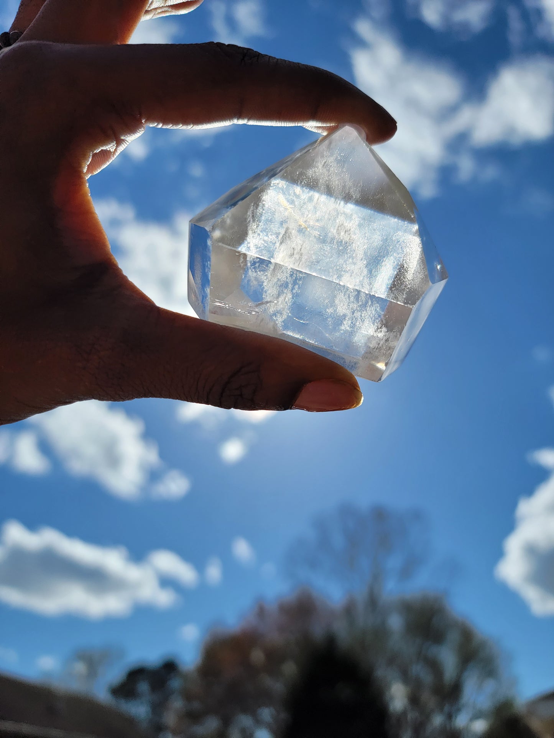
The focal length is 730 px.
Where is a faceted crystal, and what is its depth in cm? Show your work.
Position in the image: (319, 256)
Opposite edges: (191, 221), (441, 289)
Span in the image = √((441 - 191)² + (289 - 221)²) = 259 px
Physical span ≈ 5.6 cm
Distance = focal length × physical span / span in the image = 730 × 5.6 / 259 = 15.8 cm
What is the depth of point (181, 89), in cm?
15.2
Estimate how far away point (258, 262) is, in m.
0.157
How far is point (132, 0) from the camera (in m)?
0.178
